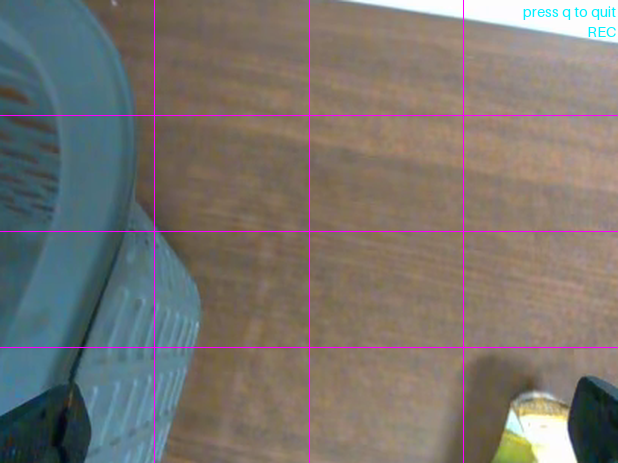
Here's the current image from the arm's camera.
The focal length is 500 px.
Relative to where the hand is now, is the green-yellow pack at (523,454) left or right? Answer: Right
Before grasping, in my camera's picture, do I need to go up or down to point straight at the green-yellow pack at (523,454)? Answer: Down
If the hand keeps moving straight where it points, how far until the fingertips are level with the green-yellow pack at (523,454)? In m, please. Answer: About 0.166 metres
